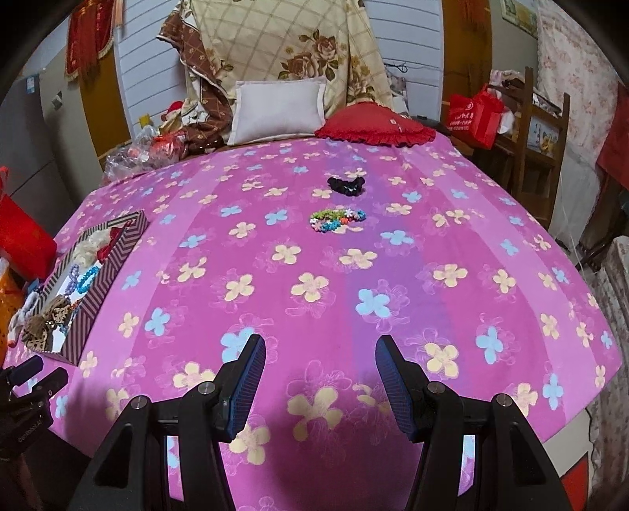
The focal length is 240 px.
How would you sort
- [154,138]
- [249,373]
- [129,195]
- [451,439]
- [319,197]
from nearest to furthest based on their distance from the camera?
[451,439]
[249,373]
[319,197]
[129,195]
[154,138]

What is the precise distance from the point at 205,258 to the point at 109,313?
0.573 ft

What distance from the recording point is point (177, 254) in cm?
32.6

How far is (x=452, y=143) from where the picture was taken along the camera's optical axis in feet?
3.019

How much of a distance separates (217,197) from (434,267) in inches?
16.40

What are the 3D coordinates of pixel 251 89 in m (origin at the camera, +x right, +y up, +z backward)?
(-0.300, 0.867, -0.831)

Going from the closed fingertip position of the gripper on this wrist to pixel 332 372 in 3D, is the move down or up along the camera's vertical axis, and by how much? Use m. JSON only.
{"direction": "down", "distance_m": 0.044}

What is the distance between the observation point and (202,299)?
0.264m

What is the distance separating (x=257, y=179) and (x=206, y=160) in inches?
12.77

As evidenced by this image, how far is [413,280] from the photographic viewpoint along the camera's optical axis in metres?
0.264

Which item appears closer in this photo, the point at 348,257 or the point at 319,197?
the point at 348,257

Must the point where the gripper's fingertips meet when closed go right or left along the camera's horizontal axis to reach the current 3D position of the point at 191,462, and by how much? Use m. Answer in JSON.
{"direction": "left", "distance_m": 0.032}

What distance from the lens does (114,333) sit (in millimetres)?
230

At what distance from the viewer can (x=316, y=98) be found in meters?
0.855

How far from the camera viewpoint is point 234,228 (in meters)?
0.359

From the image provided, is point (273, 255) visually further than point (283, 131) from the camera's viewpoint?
No

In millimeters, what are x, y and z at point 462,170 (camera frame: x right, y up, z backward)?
(384, 284, -507)

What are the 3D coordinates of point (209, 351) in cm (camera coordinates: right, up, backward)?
(-10.6, -7.2, -21.6)

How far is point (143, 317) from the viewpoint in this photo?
24.7 centimetres

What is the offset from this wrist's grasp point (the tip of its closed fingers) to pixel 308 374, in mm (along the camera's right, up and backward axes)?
(-9, -46, -69)

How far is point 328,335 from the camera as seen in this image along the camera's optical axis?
225 mm

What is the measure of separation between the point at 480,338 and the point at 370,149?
0.584 metres

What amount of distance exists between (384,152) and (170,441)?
727 mm

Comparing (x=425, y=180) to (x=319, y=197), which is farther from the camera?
(x=425, y=180)

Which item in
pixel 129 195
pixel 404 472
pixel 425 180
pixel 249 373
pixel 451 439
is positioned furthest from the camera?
pixel 129 195

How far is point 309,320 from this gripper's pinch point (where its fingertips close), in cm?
10.9

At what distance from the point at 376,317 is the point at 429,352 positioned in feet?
0.209
